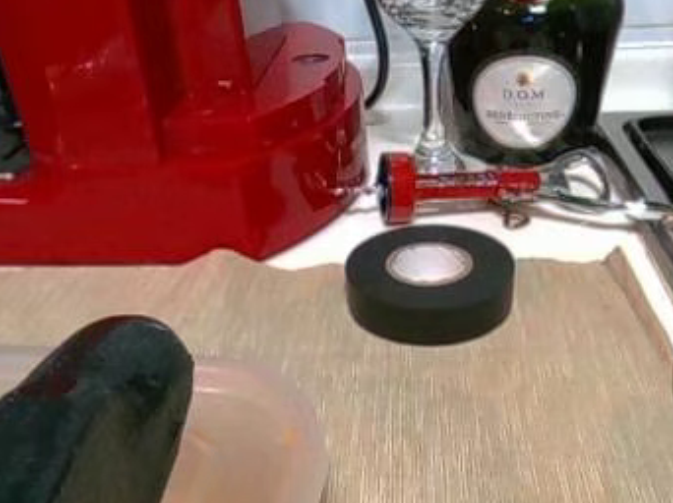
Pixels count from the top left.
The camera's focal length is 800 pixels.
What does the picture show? A roll of black tape sits on a tan mat on a counter, with a shiny red appliance, a red-handled corkscrew, a stemmed glass and a dark bottle behind it.
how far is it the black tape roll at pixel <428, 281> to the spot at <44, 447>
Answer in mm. About 268 mm.
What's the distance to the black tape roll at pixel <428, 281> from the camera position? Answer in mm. About 328 mm.
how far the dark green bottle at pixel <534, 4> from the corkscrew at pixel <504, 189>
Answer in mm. About 97 mm.
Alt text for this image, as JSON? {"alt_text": "Black tape roll on a tan mat beside a red appliance, with a corkscrew, a glass and a dark bottle in the background"}
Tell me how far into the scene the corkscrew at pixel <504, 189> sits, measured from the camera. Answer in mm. About 396 mm.
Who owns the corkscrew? Can't tell from the photo.
